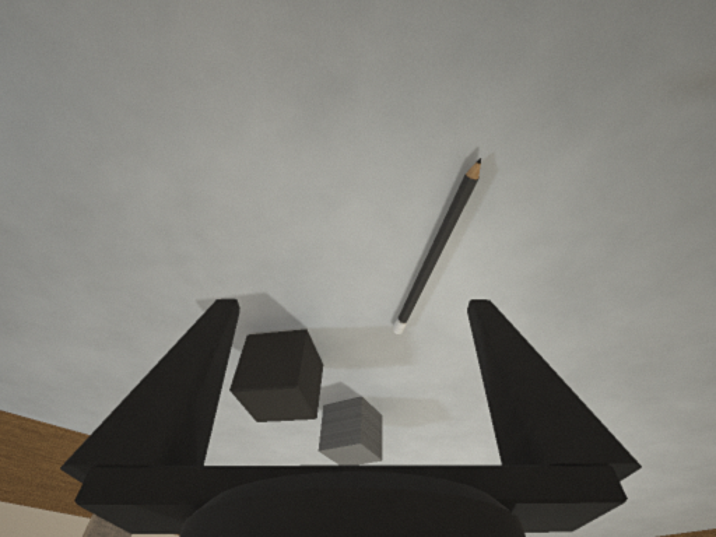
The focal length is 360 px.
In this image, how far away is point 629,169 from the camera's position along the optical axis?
0.572 ft

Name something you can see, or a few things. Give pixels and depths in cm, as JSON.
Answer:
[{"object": "cube", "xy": [278, 376], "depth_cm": 24.2}, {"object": "pencil", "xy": [439, 244], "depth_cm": 20.1}, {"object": "block", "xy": [351, 432], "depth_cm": 31.4}]

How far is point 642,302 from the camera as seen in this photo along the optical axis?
0.236 m

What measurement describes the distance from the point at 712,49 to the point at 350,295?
0.203 metres

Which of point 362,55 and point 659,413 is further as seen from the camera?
point 659,413

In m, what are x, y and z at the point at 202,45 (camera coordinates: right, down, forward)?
(-0.062, -0.089, 0.145)

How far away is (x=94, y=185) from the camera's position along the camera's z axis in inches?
7.54

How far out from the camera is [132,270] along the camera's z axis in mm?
234

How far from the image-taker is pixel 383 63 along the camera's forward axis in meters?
0.147

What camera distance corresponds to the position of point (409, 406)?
1.129 feet

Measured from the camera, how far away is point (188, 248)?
0.719ft

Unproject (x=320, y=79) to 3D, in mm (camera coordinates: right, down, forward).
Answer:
(-16, -79, 152)

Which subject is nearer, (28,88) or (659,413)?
(28,88)

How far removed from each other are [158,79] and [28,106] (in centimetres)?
6.6

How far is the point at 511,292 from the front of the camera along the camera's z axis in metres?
0.235

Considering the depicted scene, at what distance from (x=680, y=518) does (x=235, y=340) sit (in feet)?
2.381

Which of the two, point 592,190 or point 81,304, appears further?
point 81,304

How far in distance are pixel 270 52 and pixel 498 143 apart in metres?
0.107
